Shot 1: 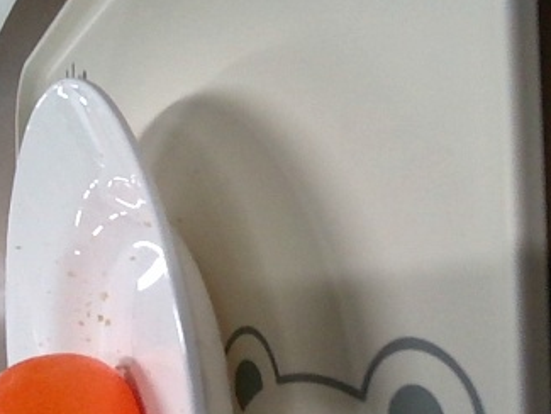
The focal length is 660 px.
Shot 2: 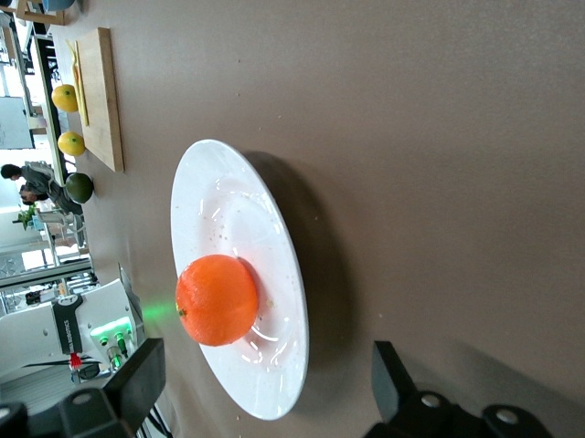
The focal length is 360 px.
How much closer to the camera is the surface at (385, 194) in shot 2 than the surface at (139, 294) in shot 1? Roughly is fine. 52 millimetres
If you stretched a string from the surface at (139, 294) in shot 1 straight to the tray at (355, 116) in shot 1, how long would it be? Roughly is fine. 118 millimetres
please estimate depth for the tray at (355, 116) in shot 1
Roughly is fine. 154 millimetres
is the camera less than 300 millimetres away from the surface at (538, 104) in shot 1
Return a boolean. true
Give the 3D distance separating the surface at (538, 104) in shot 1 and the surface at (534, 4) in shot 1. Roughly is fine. 18 millimetres
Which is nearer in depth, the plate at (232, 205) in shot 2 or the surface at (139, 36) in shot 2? the plate at (232, 205) in shot 2
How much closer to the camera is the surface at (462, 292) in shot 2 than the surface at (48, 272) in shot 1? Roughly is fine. 122 millimetres
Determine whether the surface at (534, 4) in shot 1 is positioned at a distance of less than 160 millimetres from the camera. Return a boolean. true
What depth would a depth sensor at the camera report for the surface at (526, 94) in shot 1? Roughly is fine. 114 millimetres
